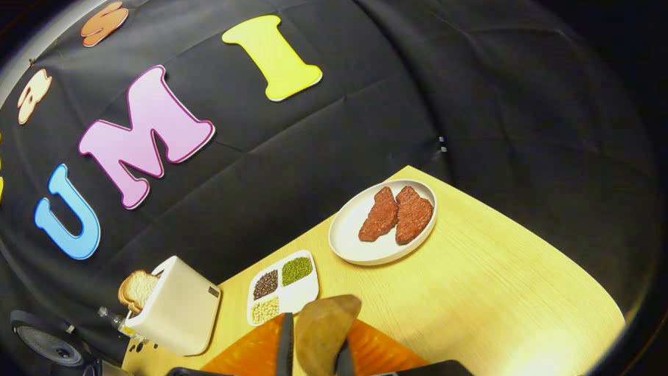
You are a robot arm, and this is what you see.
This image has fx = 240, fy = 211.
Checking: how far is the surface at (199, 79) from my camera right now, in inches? Depth: 18.1 in.
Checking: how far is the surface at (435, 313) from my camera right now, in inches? Depth: 8.6 in.
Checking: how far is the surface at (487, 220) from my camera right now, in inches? Depth: 11.4 in.
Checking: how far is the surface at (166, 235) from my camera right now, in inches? Depth: 20.4 in.
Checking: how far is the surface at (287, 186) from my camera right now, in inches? Depth: 23.7 in.
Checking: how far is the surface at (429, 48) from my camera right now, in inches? Depth: 20.5 in.
